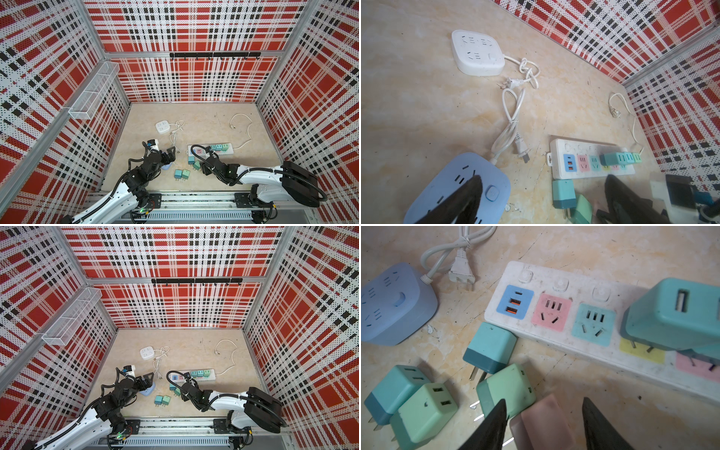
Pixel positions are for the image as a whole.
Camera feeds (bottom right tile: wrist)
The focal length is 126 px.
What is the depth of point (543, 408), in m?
0.109
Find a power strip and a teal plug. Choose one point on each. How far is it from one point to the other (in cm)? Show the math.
Power strip: pixel (543, 282), depth: about 14.0 cm
Teal plug: pixel (491, 346), depth: about 13.2 cm
Gap in the image plane: about 8.6 cm
Depth gap = 14.0 - 13.2 = 0.8 cm
Straight-line distance = sqrt(gap in the image plane^2 + depth gap^2) = sqrt(8.6^2 + 0.8^2) = 8.6 cm
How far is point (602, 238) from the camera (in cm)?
18.2
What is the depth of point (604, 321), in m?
0.118
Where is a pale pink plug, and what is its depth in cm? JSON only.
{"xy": [543, 425], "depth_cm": 10.4}
